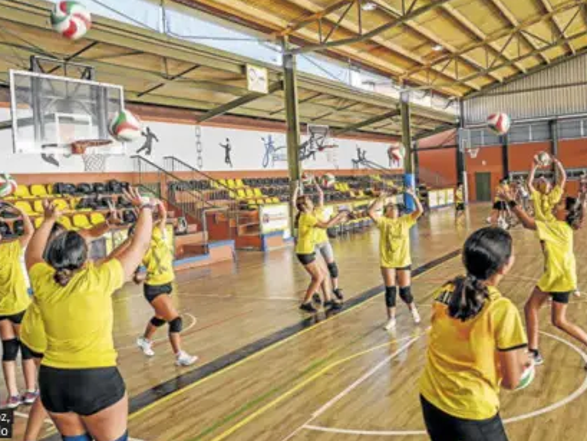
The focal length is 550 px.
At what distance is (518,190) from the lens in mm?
12888

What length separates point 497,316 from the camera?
2077 mm

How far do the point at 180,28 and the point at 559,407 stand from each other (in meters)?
11.9

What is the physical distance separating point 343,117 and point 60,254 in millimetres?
24574

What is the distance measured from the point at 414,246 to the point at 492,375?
1277cm

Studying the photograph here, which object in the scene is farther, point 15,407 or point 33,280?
point 15,407

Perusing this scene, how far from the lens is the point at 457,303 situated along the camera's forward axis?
2.12m

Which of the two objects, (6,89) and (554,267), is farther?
(6,89)

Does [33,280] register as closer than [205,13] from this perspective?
Yes

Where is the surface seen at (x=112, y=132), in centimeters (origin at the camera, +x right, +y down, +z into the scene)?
(-251, -122, 770)

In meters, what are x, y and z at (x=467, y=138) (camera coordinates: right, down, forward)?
(10.85, -5.11, 33.83)

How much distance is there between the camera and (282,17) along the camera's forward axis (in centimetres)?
1540

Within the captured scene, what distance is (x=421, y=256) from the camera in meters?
12.8

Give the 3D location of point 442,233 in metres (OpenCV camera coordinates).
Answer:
(4.84, 0.42, 17.61)

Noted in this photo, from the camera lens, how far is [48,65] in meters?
13.7

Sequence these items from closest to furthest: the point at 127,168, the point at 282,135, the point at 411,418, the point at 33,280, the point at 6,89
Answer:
the point at 33,280, the point at 411,418, the point at 6,89, the point at 127,168, the point at 282,135

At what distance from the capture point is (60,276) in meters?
2.52

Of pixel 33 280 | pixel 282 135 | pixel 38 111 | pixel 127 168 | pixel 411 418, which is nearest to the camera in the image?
pixel 33 280

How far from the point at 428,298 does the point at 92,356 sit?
6.55 meters

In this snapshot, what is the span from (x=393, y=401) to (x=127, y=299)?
21.2 ft

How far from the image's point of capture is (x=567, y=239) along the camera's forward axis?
15.9ft

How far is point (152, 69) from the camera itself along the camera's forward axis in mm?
15014

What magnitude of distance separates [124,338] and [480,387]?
5.80 m
